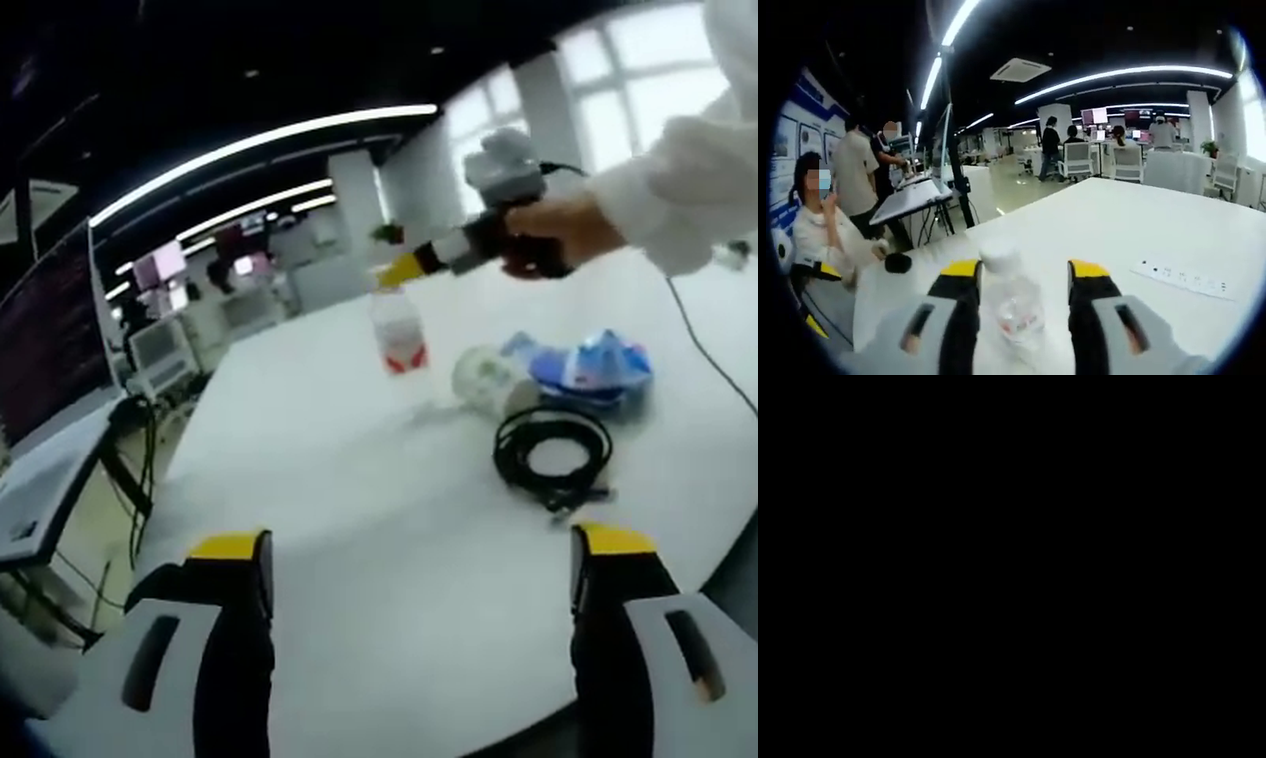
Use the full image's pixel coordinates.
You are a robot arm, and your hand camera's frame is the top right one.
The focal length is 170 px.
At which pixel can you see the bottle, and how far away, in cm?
[1009, 301], 11.5 cm

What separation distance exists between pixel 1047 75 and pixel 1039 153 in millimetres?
2055

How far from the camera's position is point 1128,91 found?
3.78 meters

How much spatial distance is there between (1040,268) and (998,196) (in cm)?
307.1

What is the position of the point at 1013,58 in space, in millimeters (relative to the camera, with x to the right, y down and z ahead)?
(-166, -2209, 2074)

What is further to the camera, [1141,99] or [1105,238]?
[1141,99]

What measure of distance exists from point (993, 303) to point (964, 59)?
329.5 centimetres

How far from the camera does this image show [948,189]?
436mm

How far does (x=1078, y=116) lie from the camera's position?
5.10 meters

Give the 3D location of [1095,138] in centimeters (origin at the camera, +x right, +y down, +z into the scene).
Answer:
(159.4, -114.7, 320.4)

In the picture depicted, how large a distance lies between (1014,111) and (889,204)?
5.46 m

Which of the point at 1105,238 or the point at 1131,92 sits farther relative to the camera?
the point at 1131,92

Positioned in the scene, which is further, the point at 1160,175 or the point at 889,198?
the point at 1160,175

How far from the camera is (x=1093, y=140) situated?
3.21 m

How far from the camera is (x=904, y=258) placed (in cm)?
32.8

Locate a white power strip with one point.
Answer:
(1183, 278)

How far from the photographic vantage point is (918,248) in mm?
406

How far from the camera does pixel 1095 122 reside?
3.00m

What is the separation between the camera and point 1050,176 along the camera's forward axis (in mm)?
4198
